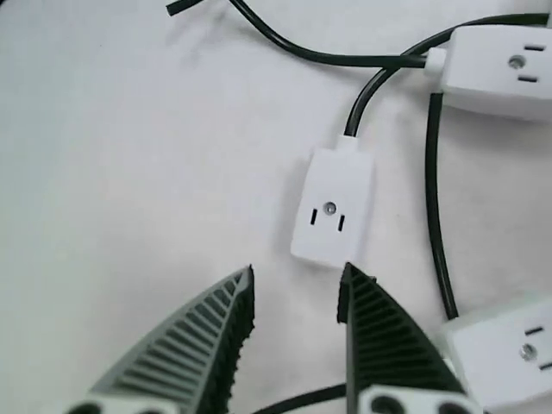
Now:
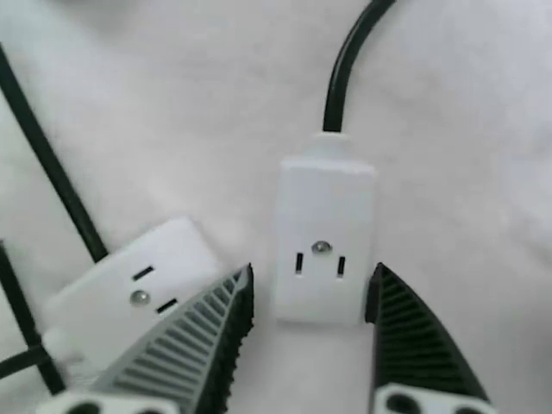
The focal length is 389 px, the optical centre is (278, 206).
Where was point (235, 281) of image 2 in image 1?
on the gripper
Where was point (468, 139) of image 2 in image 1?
out of view
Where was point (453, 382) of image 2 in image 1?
on the gripper
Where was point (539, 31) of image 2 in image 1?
out of view
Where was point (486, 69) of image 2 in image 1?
out of view
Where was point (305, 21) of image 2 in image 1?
out of view
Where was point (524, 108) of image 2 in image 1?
out of view
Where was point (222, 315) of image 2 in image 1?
on the gripper
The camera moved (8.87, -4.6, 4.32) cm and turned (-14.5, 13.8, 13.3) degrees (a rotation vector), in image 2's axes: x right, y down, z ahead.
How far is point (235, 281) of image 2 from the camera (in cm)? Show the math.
Same point in image 1: it moves with the camera, so can't triangulate
Estimated depth ~ 12.2 cm
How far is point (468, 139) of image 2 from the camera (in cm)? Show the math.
Same point in image 1: out of view, so can't triangulate
Estimated depth ~ 12.3 cm
